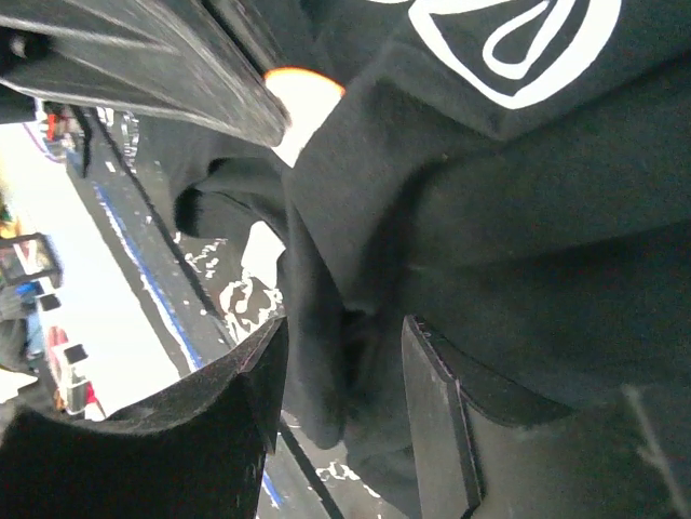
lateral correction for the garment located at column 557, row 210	Right: 5.5 cm
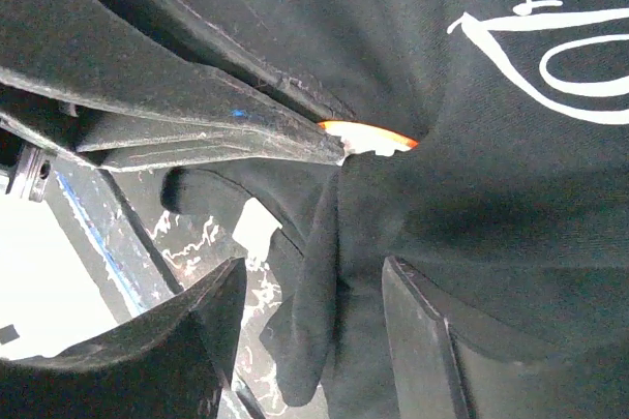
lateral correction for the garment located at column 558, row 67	Right: 7.0 cm
